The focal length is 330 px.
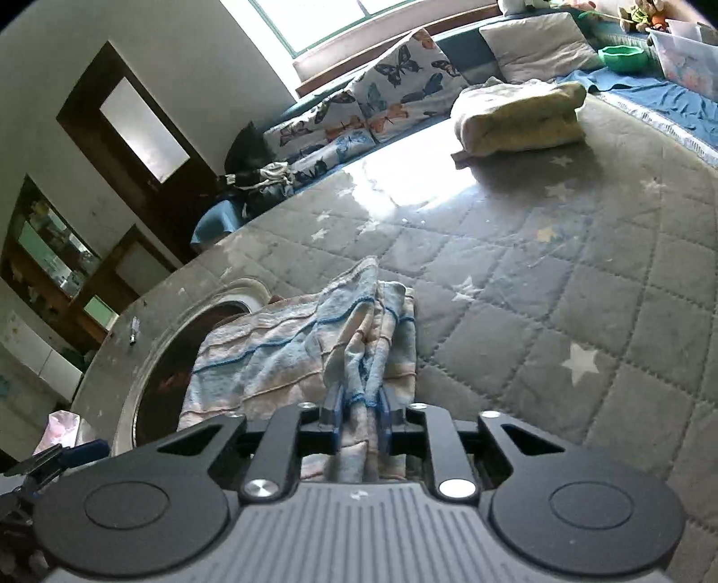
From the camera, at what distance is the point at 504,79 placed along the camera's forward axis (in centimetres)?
135.1

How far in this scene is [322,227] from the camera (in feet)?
1.31

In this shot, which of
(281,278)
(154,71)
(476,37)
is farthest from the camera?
(154,71)

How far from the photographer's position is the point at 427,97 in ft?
4.68

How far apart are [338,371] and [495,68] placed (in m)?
1.95

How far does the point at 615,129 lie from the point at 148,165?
307.3cm

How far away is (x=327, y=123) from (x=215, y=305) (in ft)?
5.04

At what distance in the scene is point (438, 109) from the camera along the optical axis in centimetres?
141.8

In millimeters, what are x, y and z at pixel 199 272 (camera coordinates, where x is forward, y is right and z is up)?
(566, -294, 71)

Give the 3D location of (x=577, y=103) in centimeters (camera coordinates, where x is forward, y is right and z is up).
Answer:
(23.7, 22.5, 21.3)

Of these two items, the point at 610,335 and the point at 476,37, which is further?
the point at 476,37

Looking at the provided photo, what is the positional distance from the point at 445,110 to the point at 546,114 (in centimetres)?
142.2

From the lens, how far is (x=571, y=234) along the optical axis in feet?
0.65

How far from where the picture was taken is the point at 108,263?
7.076 ft

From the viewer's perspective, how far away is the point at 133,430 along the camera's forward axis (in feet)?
1.14

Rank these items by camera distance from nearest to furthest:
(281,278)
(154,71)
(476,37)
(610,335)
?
(610,335)
(281,278)
(476,37)
(154,71)

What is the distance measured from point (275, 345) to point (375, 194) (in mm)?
242

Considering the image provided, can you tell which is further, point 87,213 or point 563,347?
point 87,213

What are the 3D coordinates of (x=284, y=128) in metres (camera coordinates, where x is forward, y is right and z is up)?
(1.672, -0.422, 1.039)

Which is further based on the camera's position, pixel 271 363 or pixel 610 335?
pixel 271 363

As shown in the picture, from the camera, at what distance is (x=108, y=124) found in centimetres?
189.1

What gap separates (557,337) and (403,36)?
7.696 feet

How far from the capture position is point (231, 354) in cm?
25.0
